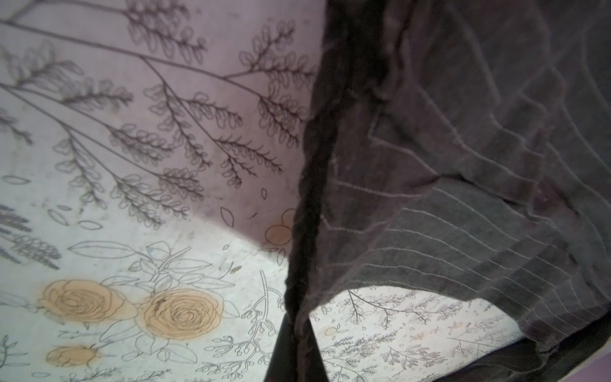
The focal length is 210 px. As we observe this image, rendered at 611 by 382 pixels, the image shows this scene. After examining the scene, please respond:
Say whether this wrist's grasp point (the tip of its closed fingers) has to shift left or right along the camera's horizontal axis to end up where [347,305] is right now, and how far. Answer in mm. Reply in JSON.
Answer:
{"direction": "right", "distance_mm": 33}

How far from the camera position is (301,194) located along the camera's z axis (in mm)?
89

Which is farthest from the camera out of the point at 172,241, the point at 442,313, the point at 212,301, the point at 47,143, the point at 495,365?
the point at 495,365

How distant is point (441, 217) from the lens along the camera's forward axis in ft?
0.340

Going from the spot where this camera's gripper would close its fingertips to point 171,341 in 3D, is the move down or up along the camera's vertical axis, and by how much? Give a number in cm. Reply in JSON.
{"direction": "down", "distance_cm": 2.2}

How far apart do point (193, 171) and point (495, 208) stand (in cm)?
13.8

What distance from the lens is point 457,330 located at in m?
0.203

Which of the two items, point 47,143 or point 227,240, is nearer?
point 47,143

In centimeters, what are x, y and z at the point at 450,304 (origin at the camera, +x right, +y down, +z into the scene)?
(12.3, 7.9, 17.1)

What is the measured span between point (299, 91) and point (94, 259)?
3.80 inches

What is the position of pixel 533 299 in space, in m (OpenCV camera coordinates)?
(0.199, 0.078, 0.179)

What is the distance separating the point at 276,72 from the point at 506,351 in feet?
1.257

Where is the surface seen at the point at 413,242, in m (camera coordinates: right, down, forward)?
(0.062, 0.022, 0.115)

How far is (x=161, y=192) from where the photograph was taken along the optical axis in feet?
0.248

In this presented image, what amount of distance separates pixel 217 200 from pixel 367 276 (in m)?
0.095

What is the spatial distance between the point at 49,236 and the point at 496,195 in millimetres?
183

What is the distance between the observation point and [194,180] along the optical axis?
3.00 inches

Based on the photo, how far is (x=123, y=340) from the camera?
107 millimetres

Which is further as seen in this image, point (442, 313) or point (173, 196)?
point (442, 313)

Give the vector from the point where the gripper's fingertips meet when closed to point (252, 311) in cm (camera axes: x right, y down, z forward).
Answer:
(-2.4, 0.8, 2.5)

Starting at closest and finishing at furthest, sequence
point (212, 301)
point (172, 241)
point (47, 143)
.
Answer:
point (47, 143) → point (172, 241) → point (212, 301)

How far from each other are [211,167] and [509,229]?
156 millimetres

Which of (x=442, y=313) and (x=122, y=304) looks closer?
(x=122, y=304)

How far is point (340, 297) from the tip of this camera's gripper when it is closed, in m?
0.047

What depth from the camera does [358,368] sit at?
0.192 metres

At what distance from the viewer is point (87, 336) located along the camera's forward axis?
0.101 m

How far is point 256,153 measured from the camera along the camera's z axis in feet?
0.249
